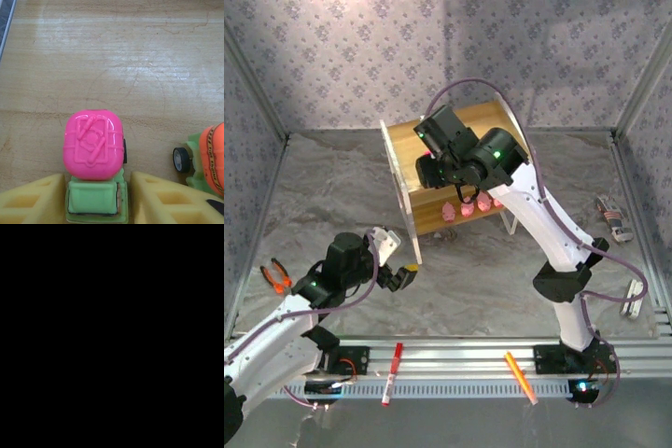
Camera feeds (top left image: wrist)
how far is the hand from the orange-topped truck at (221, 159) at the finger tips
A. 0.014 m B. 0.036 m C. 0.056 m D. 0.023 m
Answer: C.
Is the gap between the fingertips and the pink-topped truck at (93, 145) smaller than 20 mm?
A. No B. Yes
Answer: A.
